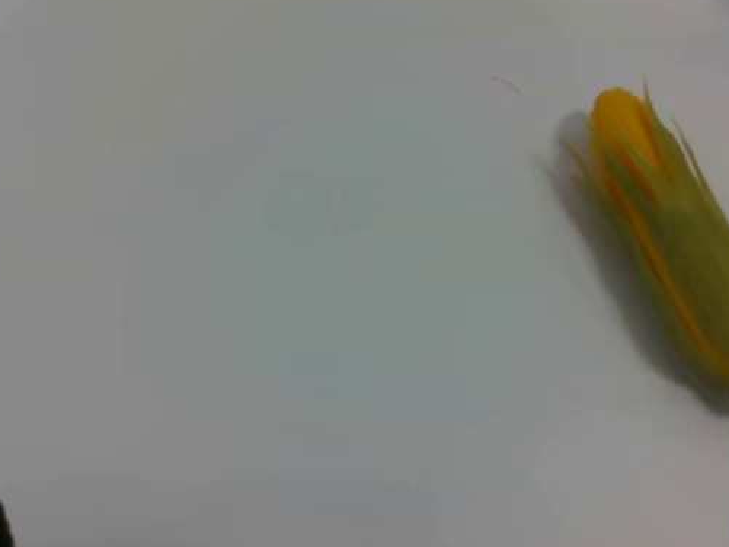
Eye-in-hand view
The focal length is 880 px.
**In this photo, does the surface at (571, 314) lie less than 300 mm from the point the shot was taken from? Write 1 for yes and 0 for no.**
0

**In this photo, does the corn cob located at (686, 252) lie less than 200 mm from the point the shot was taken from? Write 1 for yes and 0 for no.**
0

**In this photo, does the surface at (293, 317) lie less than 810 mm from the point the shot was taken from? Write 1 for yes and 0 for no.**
1

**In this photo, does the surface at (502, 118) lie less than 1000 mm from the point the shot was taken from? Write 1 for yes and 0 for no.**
1

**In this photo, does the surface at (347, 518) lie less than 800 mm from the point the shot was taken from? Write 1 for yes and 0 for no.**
1

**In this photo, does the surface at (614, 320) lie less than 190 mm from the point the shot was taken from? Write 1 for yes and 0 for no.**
0

